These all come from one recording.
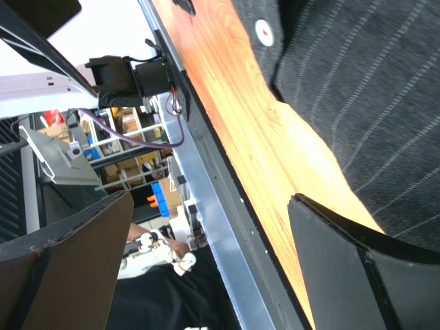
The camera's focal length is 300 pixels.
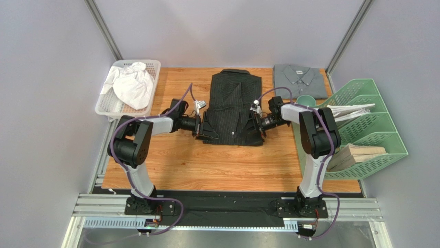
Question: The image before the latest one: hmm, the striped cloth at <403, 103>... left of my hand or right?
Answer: Right.

